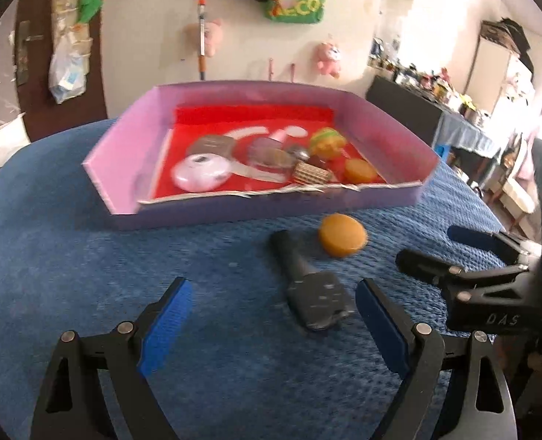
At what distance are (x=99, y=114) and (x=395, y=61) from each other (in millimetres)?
2041

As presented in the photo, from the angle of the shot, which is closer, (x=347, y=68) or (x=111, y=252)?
(x=111, y=252)

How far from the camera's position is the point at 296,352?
0.115 meters

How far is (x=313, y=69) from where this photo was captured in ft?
3.921

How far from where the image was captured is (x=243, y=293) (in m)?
0.139

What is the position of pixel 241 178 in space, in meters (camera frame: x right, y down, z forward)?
(-0.029, -0.041, 0.221)

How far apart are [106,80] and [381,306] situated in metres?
1.608

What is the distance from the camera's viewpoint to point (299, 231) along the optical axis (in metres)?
0.182

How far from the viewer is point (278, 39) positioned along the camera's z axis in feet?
3.349

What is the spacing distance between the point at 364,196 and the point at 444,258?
109mm

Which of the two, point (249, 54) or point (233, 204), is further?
point (249, 54)

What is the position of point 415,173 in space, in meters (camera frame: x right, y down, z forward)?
(0.169, -0.055, 0.223)

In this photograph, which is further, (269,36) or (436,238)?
(269,36)

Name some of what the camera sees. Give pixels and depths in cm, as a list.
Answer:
- purple box [238,212]: 16.8 cm

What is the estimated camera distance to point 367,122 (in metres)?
0.294

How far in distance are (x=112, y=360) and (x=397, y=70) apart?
1821 mm

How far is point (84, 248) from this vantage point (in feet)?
0.460

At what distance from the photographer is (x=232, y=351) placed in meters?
0.112
